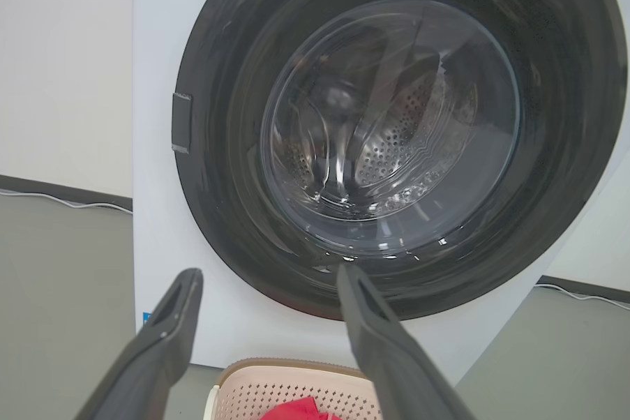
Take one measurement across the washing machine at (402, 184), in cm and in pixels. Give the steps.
True span ~ 53.7 cm
Edges: (134, 184), (603, 184)
Span in the image = 603 - 134 = 469 px
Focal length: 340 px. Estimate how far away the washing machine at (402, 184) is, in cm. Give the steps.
Depth = focal length * true span / span in the image = 340 * 53.7 / 469 = 38.9 cm
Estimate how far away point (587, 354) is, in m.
0.82
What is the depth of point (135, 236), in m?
0.45
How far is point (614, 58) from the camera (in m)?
0.30
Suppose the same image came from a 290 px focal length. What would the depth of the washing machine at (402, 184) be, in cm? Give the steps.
Depth = focal length * true span / span in the image = 290 * 53.7 / 469 = 33.2 cm
